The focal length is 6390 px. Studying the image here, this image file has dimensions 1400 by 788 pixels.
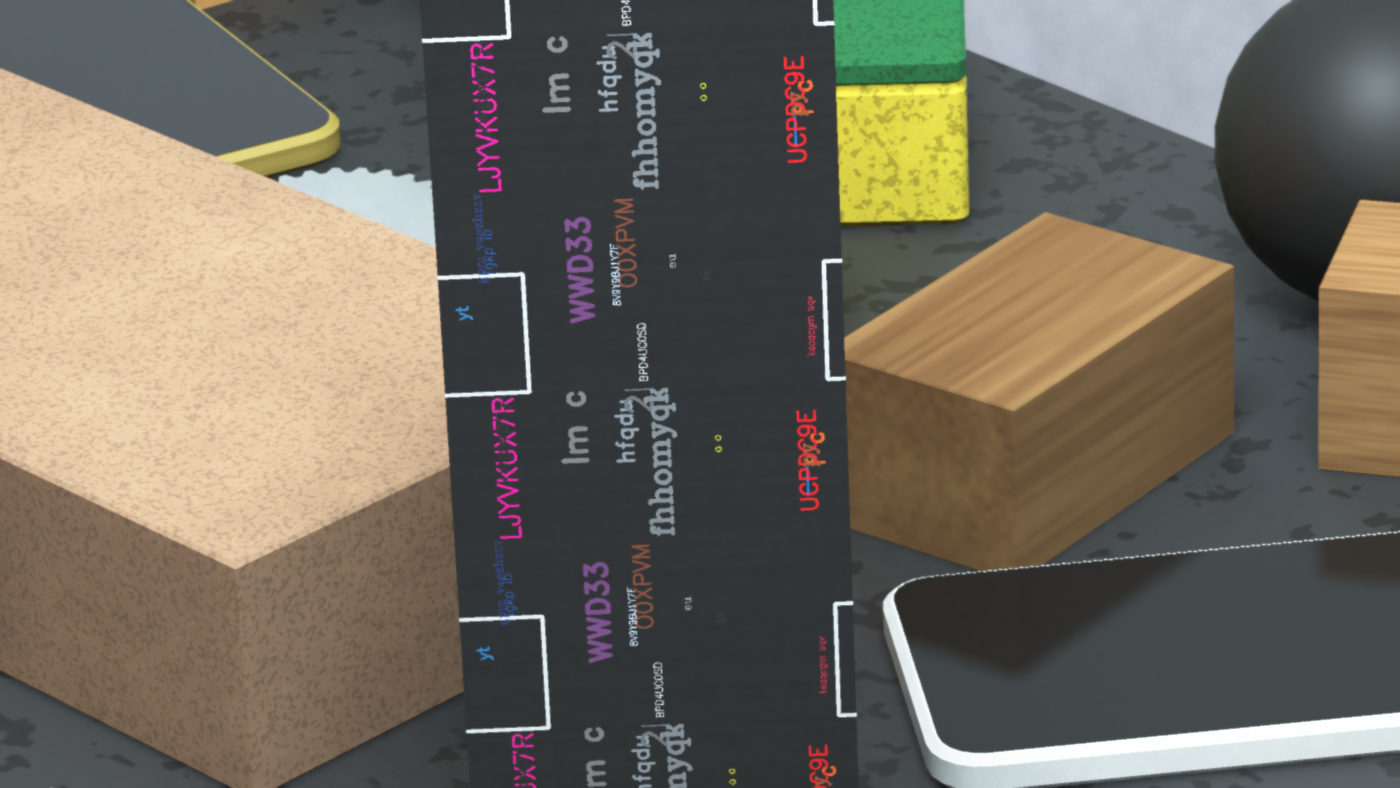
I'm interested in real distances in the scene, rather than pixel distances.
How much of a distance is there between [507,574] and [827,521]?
54 mm

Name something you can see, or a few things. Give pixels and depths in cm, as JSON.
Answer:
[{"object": "block", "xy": [1036, 393], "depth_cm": 121.4}]

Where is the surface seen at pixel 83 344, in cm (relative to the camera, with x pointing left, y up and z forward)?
(11.8, 0.9, 122.3)

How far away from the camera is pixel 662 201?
1038 millimetres

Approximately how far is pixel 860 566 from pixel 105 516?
0.16 m

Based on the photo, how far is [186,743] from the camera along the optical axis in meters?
1.17

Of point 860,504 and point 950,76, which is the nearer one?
point 860,504

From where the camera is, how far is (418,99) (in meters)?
1.44

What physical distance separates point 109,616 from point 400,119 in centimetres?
27.8

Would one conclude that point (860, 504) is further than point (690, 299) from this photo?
Yes

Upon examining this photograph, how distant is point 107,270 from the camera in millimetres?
1252

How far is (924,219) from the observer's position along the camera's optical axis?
4.487ft

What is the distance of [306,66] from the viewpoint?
1458 millimetres

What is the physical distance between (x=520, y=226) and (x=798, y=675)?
0.314ft

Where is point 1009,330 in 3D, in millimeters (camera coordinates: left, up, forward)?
(-60, 12, 1238)

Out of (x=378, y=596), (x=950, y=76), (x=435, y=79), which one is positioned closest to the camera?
(x=435, y=79)

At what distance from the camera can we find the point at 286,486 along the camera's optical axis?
116.7 centimetres

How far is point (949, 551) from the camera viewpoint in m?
1.23
